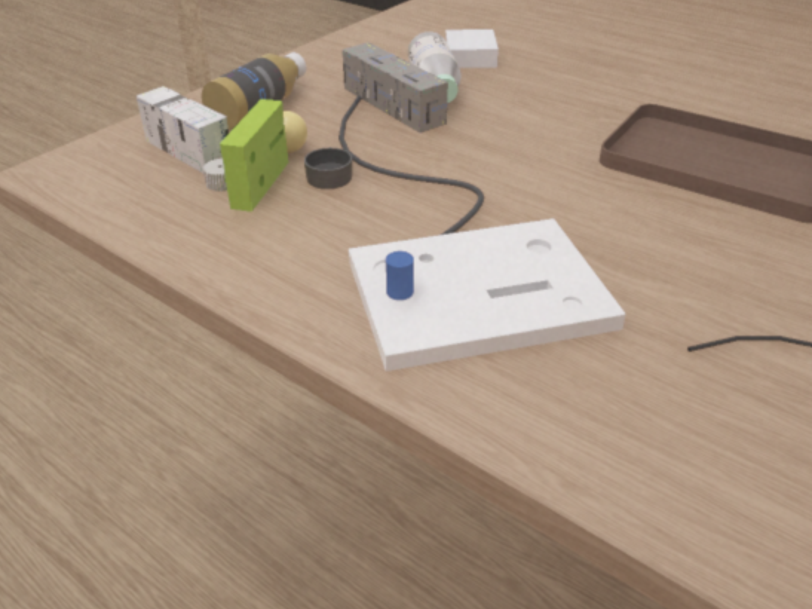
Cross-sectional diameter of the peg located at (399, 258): 0.022 m
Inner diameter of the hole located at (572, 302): 0.015 m
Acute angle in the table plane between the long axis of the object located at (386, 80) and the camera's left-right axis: 53°
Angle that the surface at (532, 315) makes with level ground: 0°
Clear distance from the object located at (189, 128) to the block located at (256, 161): 0.033 m
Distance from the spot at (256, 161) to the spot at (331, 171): 0.074 m
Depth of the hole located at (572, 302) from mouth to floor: 0.004 m
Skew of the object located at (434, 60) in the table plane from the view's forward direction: 8°
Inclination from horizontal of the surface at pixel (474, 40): 0°
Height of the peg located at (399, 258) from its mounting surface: 0.032 m
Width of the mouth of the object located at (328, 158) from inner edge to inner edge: 0.044 m
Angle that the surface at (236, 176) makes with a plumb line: 0°
